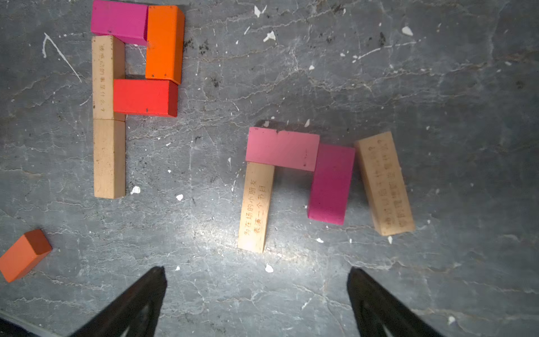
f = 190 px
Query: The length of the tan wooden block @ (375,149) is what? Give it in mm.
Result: I'd guess 75 mm.
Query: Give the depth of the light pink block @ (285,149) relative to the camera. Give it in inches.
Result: It's about 6 in away.
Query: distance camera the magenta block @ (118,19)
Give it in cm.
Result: The magenta block @ (118,19) sits about 18 cm away.
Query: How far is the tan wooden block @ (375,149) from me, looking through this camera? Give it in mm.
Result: Somewhere near 150 mm.
